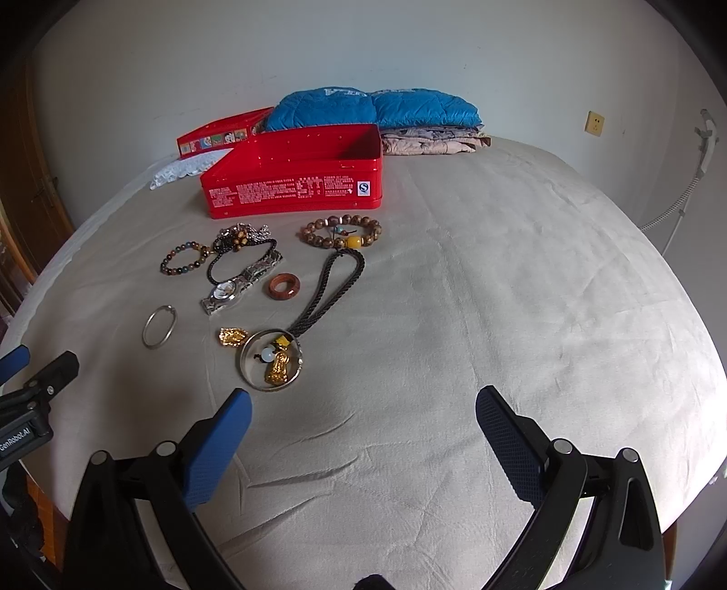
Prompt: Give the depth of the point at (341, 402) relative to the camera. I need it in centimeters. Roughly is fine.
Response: 18

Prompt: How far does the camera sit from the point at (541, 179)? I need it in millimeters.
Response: 463

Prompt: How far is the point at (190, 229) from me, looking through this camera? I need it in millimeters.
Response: 335

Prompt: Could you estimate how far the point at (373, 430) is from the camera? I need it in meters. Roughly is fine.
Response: 0.16

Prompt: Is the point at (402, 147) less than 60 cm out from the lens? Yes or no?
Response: yes

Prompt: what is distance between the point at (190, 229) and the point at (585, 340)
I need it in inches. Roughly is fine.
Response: 20

